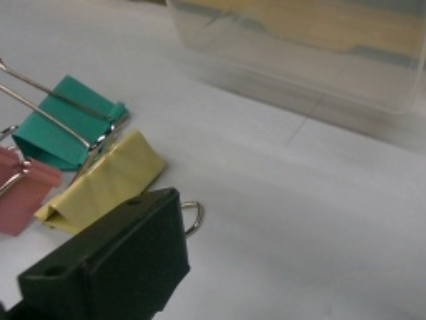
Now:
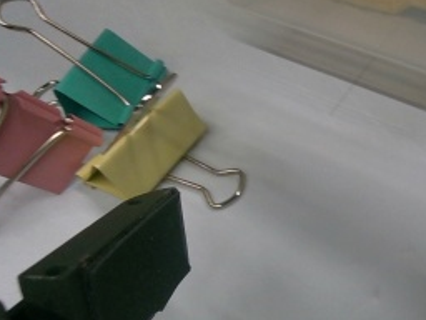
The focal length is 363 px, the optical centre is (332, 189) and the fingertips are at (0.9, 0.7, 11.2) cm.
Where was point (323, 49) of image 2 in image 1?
[278, 86]
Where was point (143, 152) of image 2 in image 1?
[102, 190]
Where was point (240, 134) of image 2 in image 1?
[198, 168]
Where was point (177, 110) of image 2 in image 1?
[135, 149]
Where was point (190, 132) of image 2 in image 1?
[148, 169]
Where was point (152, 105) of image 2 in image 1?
[109, 145]
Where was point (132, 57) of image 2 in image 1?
[92, 101]
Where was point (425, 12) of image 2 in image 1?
[370, 49]
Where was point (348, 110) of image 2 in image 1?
[302, 142]
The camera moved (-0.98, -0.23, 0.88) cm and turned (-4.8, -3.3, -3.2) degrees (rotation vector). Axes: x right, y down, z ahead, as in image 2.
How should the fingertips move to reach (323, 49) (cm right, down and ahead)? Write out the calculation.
Match in image 1: (278, 86)
Lens distortion: small
Corrected for the turn = (278, 86) rotated by (4.8, 3.3, 3.2) degrees = (305, 51)
Disparity in x = 305 - 323 = -18 px
Pixels from centre = 305 - 332 = -27 px
Depth = (focal length * move right - pixels from centre * move ahead) / disparity = (363 * (-0.98) - (-27) * 0.88) / (-18) = (-355.74 - (-23.76)) / (-18) = -331.98 / (-18) = 18.4 cm
Right of the camera = (x - centre x) * depth / focal length = (323 - 332) * 18.4 / 363 = -0.5 cm
Down from the camera = (y - centre y) * depth / focal length = (49 - 189) * 18.4 / 363 = -7.1 cm
Offset = (right, down, depth) - fingertips = (-0.5, -7.1, 18.4) - (0.9, 0.7, 11.2) = (-1.4, -7.8, 7.2) cm
If I closed now, would that point be between the fingertips? no
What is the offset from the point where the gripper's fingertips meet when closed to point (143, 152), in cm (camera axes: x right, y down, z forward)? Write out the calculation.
Match in image 1: (102, 190)
Lens distortion: small, but there's too little parallax to triangulate reliably
Depth ≈ 12.4 cm
Right of the camera = (x - centre x) * depth / focal length = (143 - 332) * 12.4 / 363 = -6.5 cm
Down from the camera = (y - centre y) * depth / focal length = (152 - 189) * 12.4 / 363 = -1.3 cm
Offset = (right, down, depth) - fingertips = (-6.5, -1.3, 12.4) - (0.9, 0.7, 11.2) = (-7.4, -2.0, 1.2) cm
If I closed now, would that point be between the fingertips? no
